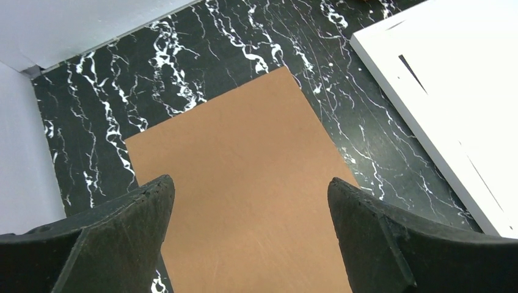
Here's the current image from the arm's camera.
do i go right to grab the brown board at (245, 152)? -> No.
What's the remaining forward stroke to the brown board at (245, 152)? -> 18.1 centimeters.
